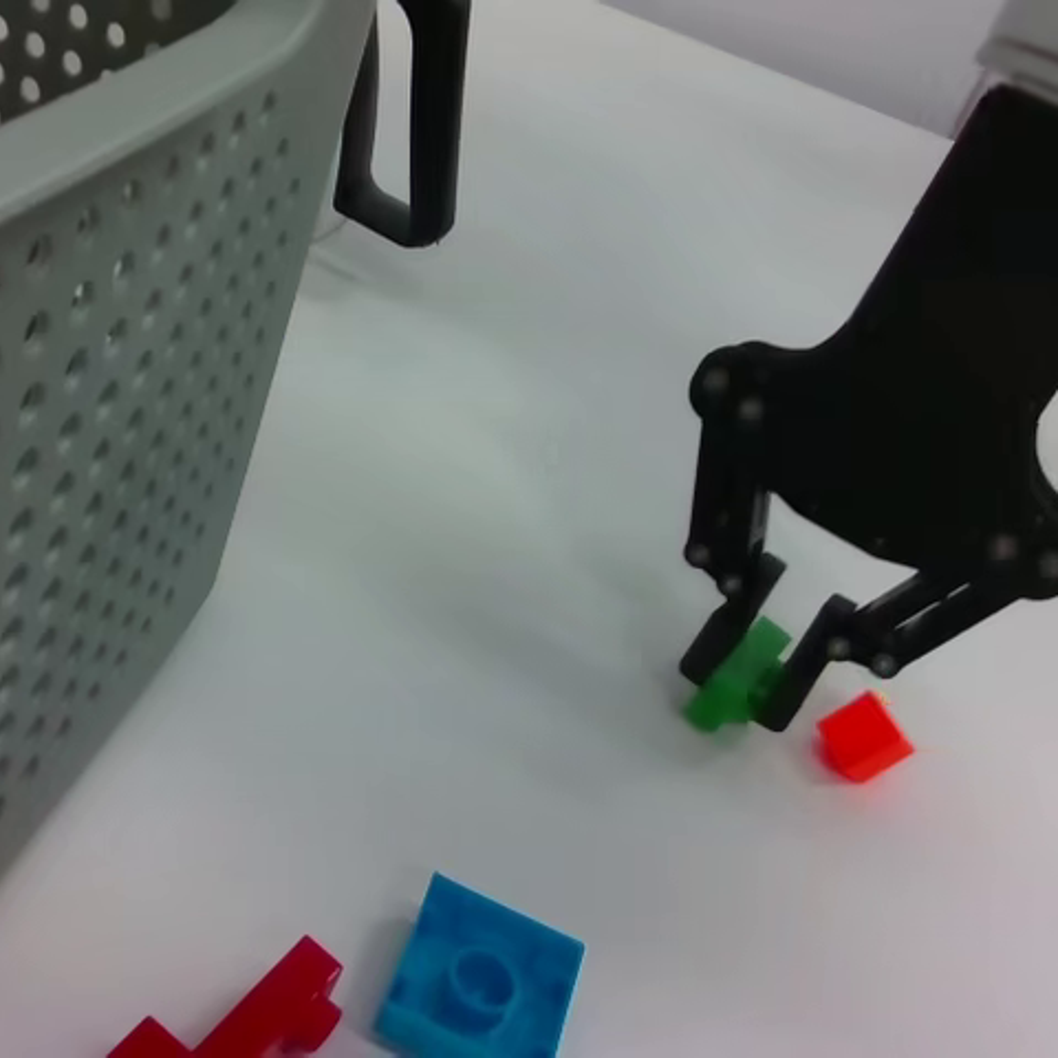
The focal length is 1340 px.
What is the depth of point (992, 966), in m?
0.293
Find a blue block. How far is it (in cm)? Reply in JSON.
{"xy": [481, 986], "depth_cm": 24.8}
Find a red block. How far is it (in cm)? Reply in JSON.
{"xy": [860, 739], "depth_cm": 32.3}
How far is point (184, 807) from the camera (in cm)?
27.3
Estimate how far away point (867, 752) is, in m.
0.319
